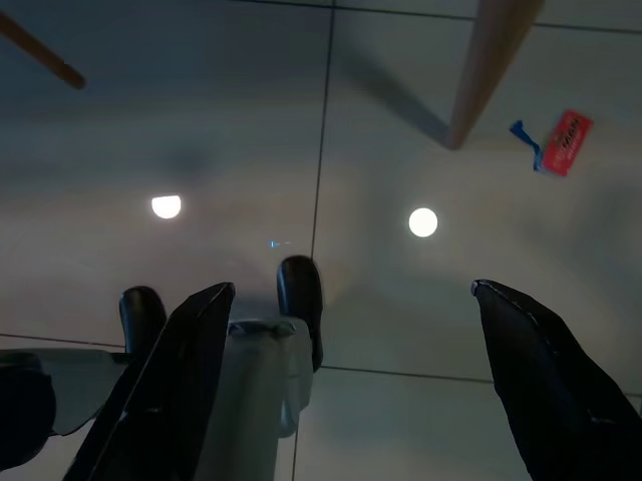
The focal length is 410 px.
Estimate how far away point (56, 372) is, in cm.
43.1
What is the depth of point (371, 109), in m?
0.647
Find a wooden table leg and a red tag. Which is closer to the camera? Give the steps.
Wooden table leg: at (505, 20), depth ≈ 29.7 cm
Red tag: at (569, 134), depth ≈ 62.8 cm
Comparison: 29.7 < 62.8
Answer: wooden table leg
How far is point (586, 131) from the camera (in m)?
0.626
